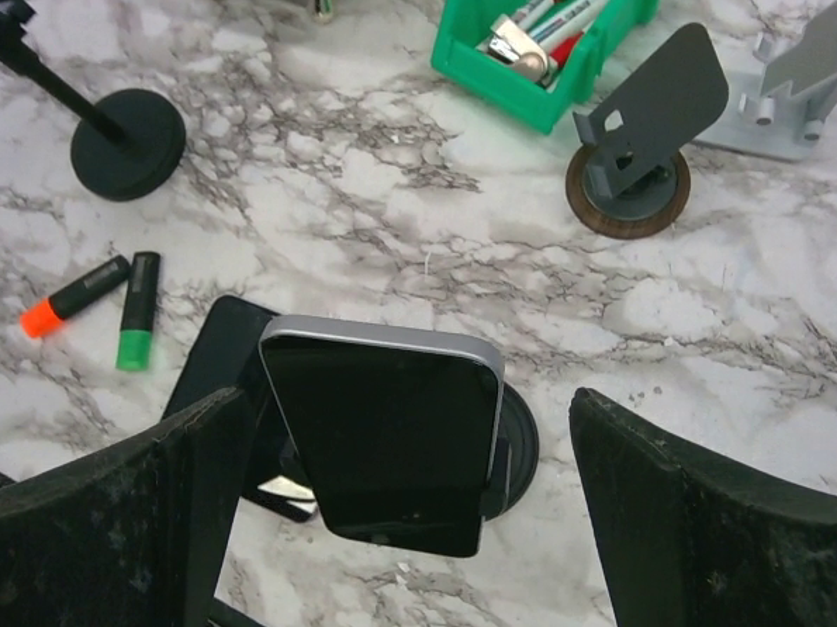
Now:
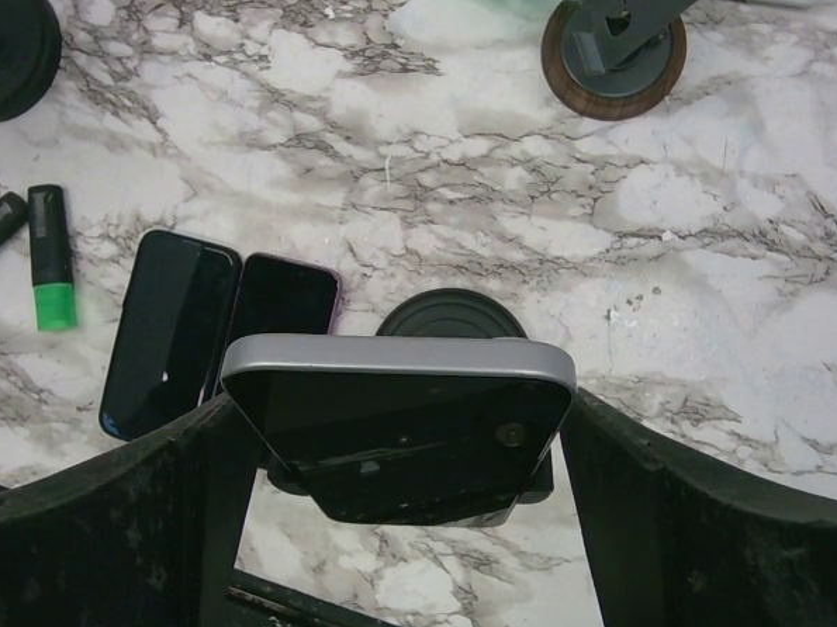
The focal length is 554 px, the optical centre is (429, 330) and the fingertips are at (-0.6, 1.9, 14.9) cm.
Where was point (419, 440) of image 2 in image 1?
[393, 420]
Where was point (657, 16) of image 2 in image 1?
[652, 156]
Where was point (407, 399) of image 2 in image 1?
[382, 372]
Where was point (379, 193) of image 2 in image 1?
[417, 282]
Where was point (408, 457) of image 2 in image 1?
[386, 440]
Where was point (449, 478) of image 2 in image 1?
[419, 471]
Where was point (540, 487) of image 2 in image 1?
[496, 487]
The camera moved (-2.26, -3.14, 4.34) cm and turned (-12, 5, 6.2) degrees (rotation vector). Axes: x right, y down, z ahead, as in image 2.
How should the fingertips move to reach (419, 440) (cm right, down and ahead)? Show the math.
Match in image 1: (393, 420)
Lens distortion: small
With the camera's turn undone = (393, 420) rotated by (12, -5, -6.2) degrees = (348, 310)
Disparity in y = 310 − 440 = -130 px
Pixels from centre = 310 − 330 = -20 px
Depth = (focal length × move down − pixels from centre × move ahead) ÷ disparity = (554 × (-3.14) − (-20) × 4.34) ÷ (-130) = (-1739.56 − (-86.8)) ÷ (-130) = -1652.76 ÷ (-130) = 12.7 cm
Right of the camera = (x − centre x) × depth ÷ focal length = (419 − 429) × 12.7 ÷ 554 = -0.2 cm
Down from the camera = (y − centre y) × depth ÷ focal length = (440 − 330) × 12.7 ÷ 554 = 2.5 cm
From the fingertips = (right, down, depth) − fingertips = (-0.2, 2.5, 12.7) − (-0.6, 1.9, 14.9) = (0.4, 0.6, -2.2) cm
Would closing now pinch that exact spot? maybe
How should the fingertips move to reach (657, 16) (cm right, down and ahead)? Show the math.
Match in image 1: (652, 156)
Lens distortion: small
With the camera's turn undone = (652, 156) rotated by (12, -5, -6.2) degrees = (589, 2)
Disparity in x = 589 − 657 = -68 px
Pixels from centre = 589 − 429 = 160 px
Depth = (focal length × move right − pixels from centre × move ahead) ÷ disparity = (554 × (-2.26) − 160 × 4.34) ÷ (-68) = (-1252.04 − 694.4) ÷ (-68) = -1946.44 ÷ (-68) = 28.6 cm
Right of the camera ≈ 11.9 cm
Down from the camera ≈ -16.5 cm
From the fingertips = (right, down, depth) − fingertips = (11.9, -16.5, 28.6) − (-0.6, 1.9, 14.9) = (12.5, -18.4, 13.7) cm
Would closing now pinch that exact spot? no
